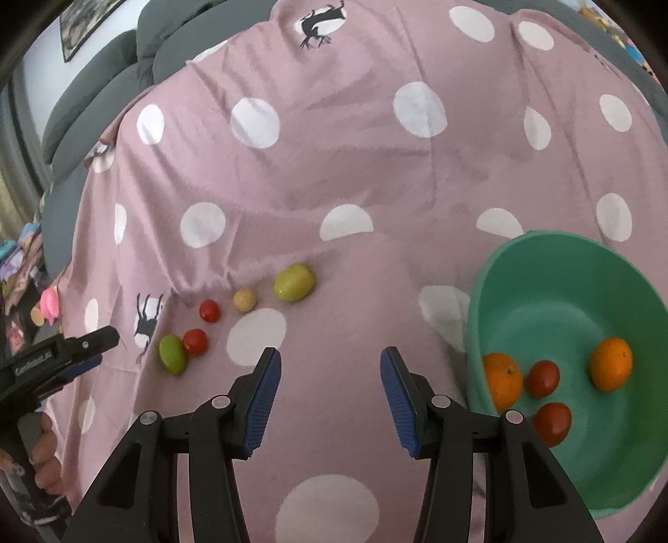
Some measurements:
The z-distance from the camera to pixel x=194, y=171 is 0.30 metres.
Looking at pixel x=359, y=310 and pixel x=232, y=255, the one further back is pixel x=232, y=255.
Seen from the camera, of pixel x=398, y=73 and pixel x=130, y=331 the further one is pixel x=130, y=331.
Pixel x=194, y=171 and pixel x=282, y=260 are 0.19 metres apart.
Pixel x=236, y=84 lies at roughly 0.23 metres from the camera.
